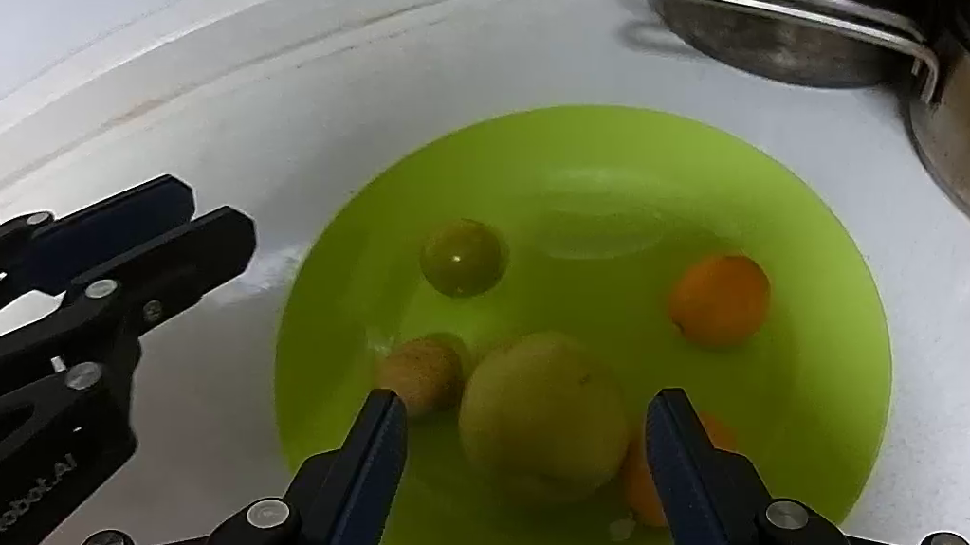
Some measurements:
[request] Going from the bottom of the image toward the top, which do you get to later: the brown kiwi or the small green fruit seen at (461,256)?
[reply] the small green fruit
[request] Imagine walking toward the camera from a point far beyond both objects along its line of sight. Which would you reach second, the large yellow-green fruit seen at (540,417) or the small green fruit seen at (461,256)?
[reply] the large yellow-green fruit
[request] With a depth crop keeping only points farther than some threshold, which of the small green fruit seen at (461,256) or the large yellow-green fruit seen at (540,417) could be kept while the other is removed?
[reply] the small green fruit
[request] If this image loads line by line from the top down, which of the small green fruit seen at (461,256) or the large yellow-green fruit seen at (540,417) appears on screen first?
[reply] the small green fruit
